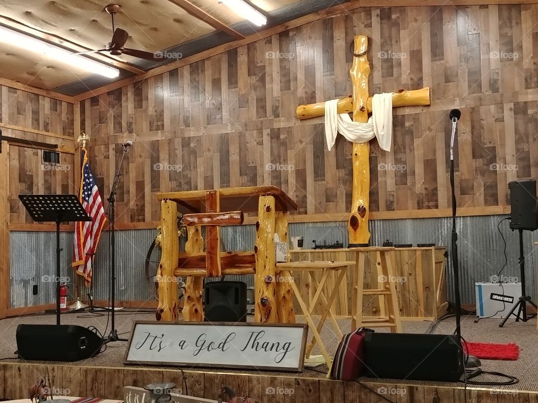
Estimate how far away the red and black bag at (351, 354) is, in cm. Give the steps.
Edge pixels: (359, 328), (346, 381)
Real span ≈ 32.9 cm
Apparent span = √((359 − 346)² + (381 − 328)²) = 55 px
Focal length ≈ 540 px
Depth = focal length × real span ÷ apparent span = 540 × 32.9 ÷ 55 = 323.0 cm
